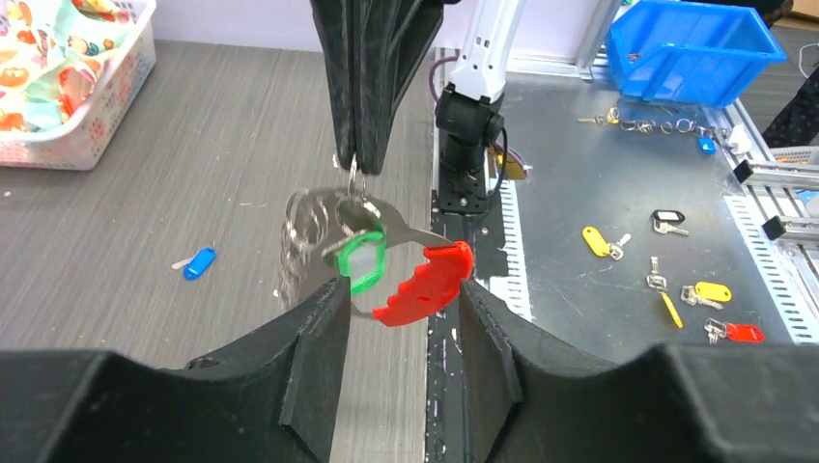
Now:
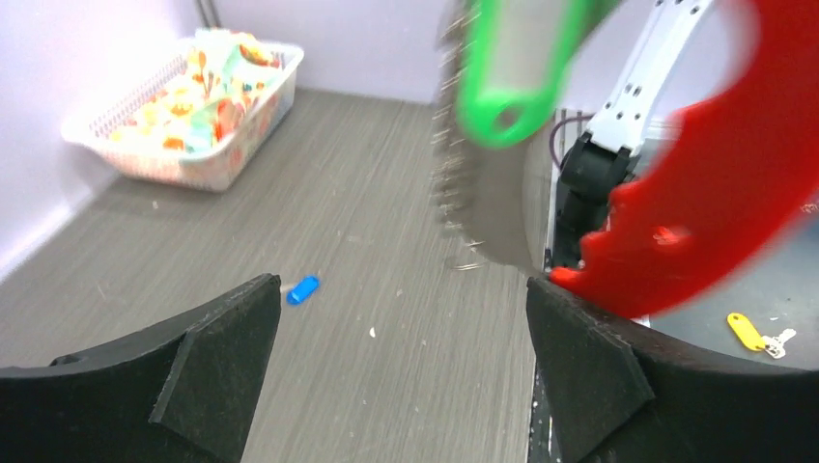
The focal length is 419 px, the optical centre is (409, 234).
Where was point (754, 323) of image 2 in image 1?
[602, 233]
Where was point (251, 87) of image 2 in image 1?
[97, 47]
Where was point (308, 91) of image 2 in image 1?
[172, 42]
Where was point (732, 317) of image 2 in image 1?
[586, 231]
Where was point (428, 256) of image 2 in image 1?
hidden
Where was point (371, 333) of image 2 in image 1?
[274, 293]
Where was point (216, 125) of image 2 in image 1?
[63, 98]
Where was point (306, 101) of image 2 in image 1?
[172, 55]
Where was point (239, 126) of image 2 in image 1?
[92, 96]
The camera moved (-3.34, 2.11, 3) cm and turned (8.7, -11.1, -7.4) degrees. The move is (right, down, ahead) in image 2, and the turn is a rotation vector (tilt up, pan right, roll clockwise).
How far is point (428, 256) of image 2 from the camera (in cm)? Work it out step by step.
In image 1: hidden, so can't triangulate
Depth by eye ≈ 57.7 cm
